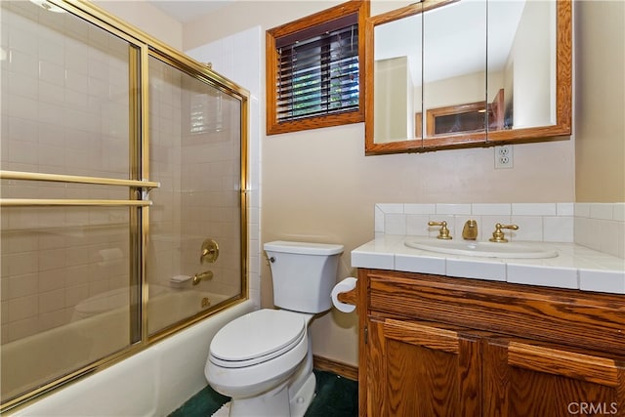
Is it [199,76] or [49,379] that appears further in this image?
[199,76]

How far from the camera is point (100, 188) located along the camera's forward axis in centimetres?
139

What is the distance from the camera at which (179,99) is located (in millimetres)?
1783

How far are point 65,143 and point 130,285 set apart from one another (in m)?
0.80

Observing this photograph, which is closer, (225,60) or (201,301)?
(201,301)

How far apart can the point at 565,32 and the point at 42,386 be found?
7.65ft

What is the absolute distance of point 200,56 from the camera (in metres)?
2.08

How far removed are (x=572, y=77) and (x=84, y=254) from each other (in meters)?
2.33

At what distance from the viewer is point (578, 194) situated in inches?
43.6

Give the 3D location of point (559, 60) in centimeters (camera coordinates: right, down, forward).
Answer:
(98, -59, 111)

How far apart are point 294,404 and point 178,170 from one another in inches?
57.2

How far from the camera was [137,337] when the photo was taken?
1238 millimetres

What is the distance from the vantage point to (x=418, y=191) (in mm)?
1391

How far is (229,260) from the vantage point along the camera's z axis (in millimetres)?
1837

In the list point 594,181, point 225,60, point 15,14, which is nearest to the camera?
point 594,181

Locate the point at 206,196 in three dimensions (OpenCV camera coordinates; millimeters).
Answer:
(-681, -75, 1803)

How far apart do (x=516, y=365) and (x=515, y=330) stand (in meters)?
0.09

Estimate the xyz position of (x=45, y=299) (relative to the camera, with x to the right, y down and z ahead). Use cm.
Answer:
(-127, 43, 134)

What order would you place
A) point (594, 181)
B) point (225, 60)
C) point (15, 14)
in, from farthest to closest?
point (225, 60)
point (15, 14)
point (594, 181)

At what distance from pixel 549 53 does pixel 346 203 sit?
107 cm

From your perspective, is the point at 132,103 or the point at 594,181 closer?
the point at 594,181

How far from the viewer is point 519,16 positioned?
1182mm

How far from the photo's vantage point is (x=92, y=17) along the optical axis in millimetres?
1113
